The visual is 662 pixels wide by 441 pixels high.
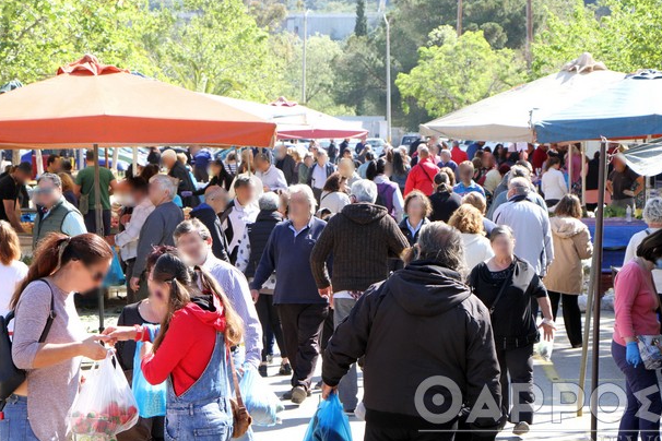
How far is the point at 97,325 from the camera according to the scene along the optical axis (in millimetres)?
11992

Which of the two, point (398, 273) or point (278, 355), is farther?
point (278, 355)

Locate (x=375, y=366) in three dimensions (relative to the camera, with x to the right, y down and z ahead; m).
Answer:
(0.21, 0.70, 4.88)

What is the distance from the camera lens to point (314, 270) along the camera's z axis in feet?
27.6

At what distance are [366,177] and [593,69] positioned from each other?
5347 mm

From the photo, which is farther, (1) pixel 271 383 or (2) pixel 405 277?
(1) pixel 271 383

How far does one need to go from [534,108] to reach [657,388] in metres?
5.41

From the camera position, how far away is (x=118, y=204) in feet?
51.4

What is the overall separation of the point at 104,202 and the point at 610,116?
7718 millimetres

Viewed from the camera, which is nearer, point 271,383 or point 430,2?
point 271,383

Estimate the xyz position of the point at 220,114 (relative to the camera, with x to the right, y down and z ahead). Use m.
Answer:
(-0.95, -0.91, 8.67)

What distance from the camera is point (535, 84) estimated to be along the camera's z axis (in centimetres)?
1377

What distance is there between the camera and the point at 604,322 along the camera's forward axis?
12986 millimetres

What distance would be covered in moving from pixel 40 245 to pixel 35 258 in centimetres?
8

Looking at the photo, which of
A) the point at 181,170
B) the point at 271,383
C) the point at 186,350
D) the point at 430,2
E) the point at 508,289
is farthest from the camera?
the point at 430,2

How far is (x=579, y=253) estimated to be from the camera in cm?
1103

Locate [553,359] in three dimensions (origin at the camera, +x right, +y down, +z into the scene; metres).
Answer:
(2.36, 1.48, 10.75)

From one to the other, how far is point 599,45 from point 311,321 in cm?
2580

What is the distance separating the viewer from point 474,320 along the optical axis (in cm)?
475

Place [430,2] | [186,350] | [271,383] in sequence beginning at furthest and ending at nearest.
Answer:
[430,2] → [271,383] → [186,350]

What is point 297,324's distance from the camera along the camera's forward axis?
355 inches

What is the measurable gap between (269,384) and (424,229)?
483 centimetres

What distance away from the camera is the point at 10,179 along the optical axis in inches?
575
